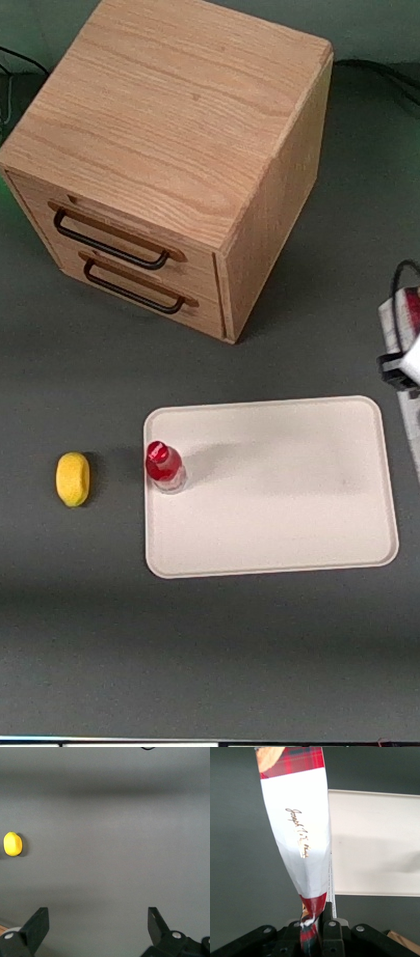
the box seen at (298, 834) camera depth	0.102 meters
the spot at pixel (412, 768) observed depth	0.406 meters
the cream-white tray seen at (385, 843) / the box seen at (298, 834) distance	0.382 meters
